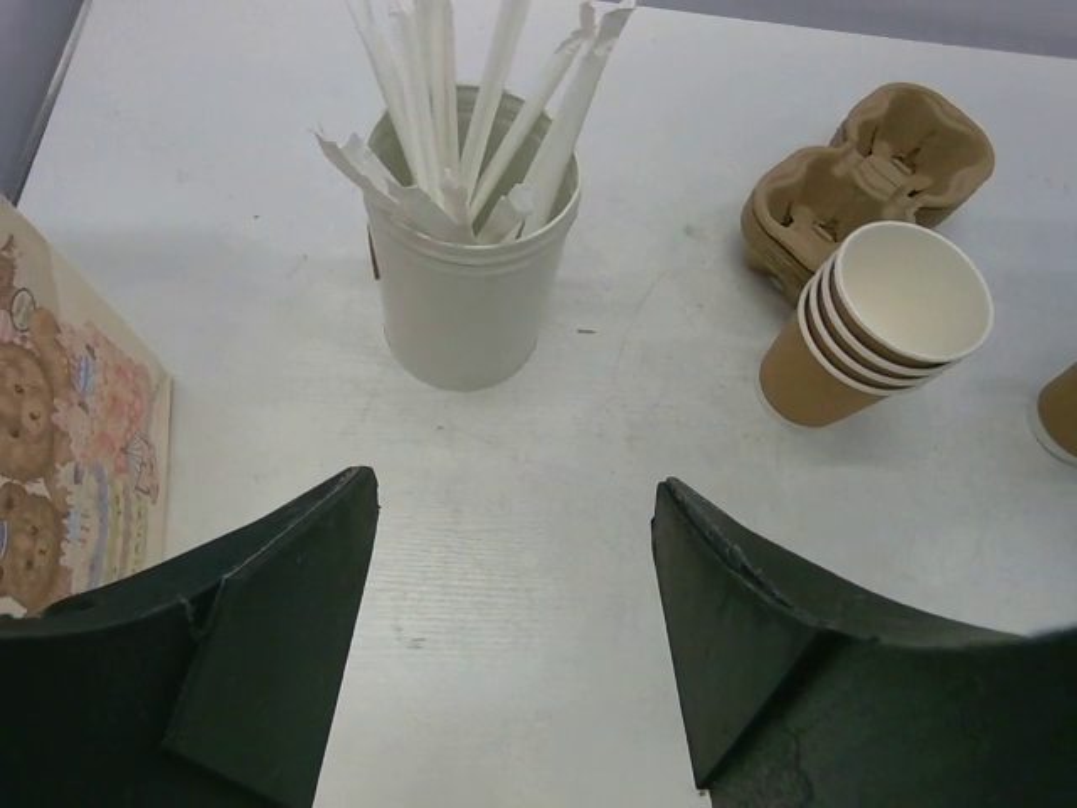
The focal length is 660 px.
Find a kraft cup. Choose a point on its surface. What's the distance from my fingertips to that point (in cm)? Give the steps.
Where the fingertips would meet: at (512, 488), depth ≈ 14.9 cm
Kraft cup: at (914, 298), depth ≈ 37.1 cm
Forward = object depth - fingertip depth = 37.1 - 14.9 = 22.2 cm
Right of the fingertips ≈ 22.0 cm
Down from the fingertips ≈ -8.1 cm
Distance = √(forward² + right² + down²) = √(22.2² + 22.0² + (-8.1)²) = 32.3 cm
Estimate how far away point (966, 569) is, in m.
0.43
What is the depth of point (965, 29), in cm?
66.3
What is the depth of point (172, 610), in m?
0.07
